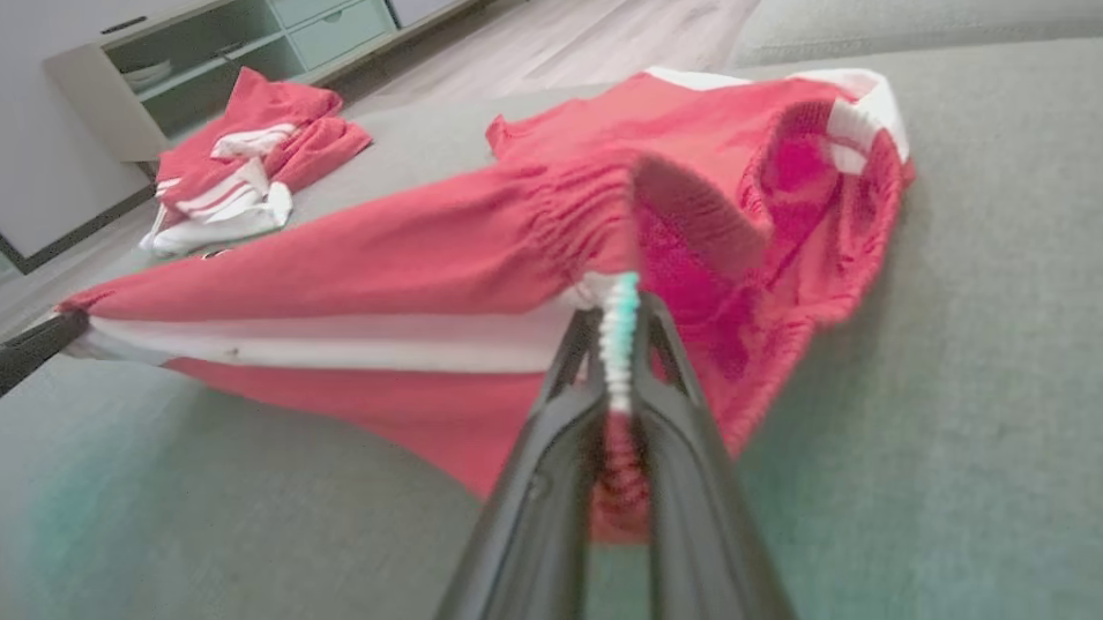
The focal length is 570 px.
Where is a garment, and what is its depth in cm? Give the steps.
Pixel: (276, 142)
Edge pixels: (152, 251), (324, 89)
Span in pixels = √((324 - 152)² + (251 - 89)²) = 236 px
Physical span ≈ 19.6 cm
Depth = focal length · physical span / span in pixels = 570 · 19.6 / 236 = 47.3 cm
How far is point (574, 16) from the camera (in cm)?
243.5
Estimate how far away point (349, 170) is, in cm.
45.3
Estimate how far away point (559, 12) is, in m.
2.588
